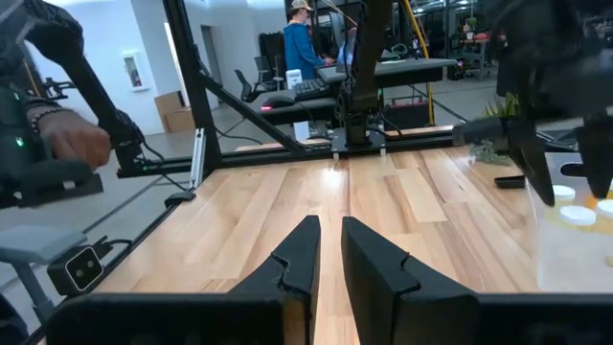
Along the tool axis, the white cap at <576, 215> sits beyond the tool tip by 165 millimetres.
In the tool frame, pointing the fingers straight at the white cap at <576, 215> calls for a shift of 247 millimetres right and 83 millimetres down.
